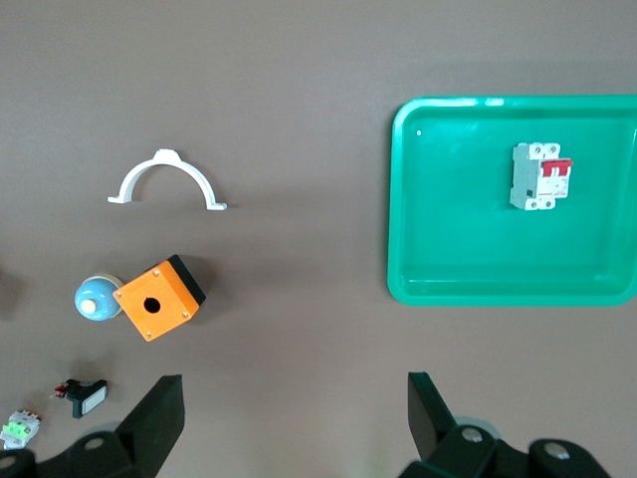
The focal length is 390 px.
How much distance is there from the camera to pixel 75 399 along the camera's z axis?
21.15 inches

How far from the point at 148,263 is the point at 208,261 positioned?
0.09 meters

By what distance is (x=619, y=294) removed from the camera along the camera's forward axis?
19.70 inches

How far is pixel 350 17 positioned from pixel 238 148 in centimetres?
20.9

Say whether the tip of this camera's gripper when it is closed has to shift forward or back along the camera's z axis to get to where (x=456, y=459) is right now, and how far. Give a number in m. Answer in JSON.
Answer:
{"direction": "back", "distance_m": 0.070}

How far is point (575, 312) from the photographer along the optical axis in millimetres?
540

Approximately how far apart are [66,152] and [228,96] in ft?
0.75

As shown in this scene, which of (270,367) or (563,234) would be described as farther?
(270,367)

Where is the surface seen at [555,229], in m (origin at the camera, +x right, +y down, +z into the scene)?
(0.315, -0.015, 0.512)

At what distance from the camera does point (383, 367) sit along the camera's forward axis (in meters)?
0.57

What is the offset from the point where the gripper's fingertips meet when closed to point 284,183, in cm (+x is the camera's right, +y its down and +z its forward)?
(-3.7, -13.4, 34.3)

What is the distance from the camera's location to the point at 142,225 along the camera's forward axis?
1.718 ft

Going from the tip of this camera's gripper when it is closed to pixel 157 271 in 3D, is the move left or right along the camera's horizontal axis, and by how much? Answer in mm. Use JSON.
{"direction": "left", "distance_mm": 190}

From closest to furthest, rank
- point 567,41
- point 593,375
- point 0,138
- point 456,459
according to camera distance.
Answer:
point 456,459, point 567,41, point 0,138, point 593,375

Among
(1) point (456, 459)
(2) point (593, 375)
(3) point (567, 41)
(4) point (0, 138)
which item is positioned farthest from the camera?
(2) point (593, 375)

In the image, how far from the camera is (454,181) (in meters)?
0.50

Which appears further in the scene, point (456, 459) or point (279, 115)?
point (279, 115)

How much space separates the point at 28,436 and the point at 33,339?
0.15 metres

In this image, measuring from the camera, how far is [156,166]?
50.4cm

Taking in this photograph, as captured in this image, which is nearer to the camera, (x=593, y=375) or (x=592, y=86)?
(x=592, y=86)

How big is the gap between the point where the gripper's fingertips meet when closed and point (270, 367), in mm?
435

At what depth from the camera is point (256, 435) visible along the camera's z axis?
0.60 metres

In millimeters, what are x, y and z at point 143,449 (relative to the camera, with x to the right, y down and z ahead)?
(-54, 64, 117)

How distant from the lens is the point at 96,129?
495mm

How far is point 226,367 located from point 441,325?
0.32m

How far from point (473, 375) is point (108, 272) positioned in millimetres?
549

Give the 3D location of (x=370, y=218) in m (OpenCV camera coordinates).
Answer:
(0.066, -0.029, 0.515)
